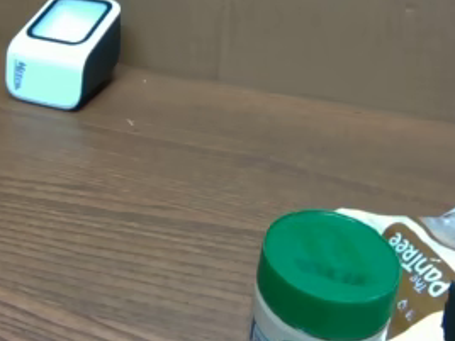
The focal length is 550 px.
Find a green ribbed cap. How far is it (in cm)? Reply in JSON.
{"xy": [330, 263], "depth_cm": 25.6}
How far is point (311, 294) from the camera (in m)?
0.24
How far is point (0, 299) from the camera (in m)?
0.34
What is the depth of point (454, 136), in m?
0.56
